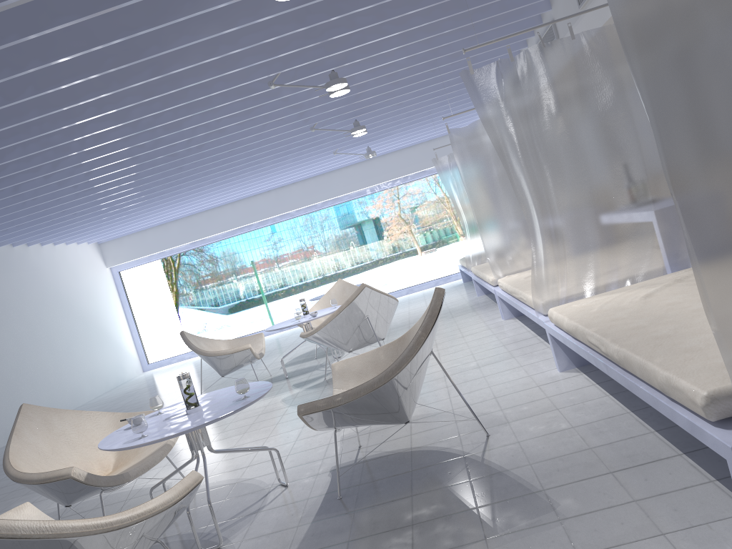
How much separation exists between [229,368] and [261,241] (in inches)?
276

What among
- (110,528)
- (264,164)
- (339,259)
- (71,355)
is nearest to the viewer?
(110,528)

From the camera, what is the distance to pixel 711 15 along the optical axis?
1511 millimetres

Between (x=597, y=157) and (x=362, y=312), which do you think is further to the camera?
(x=362, y=312)

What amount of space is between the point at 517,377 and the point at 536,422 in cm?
89

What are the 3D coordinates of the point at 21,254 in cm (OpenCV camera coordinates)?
(-491, -28, 905)

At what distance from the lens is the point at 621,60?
362 centimetres

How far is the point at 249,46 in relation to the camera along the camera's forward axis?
13.1 ft

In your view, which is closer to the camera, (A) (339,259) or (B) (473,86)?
(B) (473,86)

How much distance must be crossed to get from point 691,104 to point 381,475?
6.86 feet

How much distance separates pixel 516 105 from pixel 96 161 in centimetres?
401

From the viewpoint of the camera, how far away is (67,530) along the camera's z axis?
1.75 meters

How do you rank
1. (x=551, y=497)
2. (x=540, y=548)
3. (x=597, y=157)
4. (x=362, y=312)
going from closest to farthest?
(x=540, y=548)
(x=551, y=497)
(x=597, y=157)
(x=362, y=312)

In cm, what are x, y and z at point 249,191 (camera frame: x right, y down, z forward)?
(-197, -141, 1074)

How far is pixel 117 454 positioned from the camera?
3608mm

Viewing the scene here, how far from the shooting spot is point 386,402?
275 cm

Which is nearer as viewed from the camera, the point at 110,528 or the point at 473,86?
the point at 110,528

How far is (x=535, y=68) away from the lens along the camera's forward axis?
3.68 meters

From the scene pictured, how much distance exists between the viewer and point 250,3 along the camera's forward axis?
11.9ft

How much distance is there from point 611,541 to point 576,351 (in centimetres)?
132

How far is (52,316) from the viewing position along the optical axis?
9340mm

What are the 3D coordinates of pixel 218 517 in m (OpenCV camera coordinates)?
(-0.71, 1.17, 3.05)

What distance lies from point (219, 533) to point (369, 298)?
111 inches
